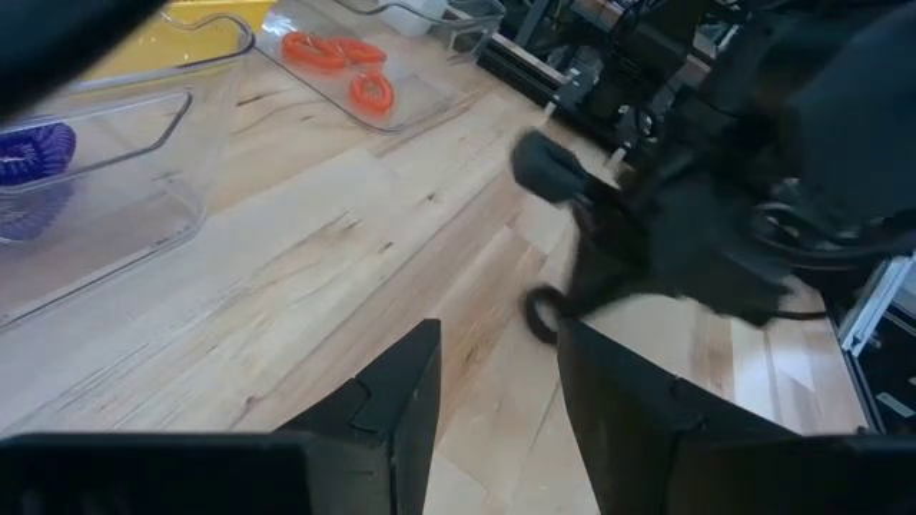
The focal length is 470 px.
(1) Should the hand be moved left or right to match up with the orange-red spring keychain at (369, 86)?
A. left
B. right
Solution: A.
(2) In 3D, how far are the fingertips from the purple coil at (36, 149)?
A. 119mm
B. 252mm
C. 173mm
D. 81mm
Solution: B.
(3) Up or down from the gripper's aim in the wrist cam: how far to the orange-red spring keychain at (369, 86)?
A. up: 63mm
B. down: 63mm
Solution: A.
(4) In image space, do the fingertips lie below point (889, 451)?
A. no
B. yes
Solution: A.
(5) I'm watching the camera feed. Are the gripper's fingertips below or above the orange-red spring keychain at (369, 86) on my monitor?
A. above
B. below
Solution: B.
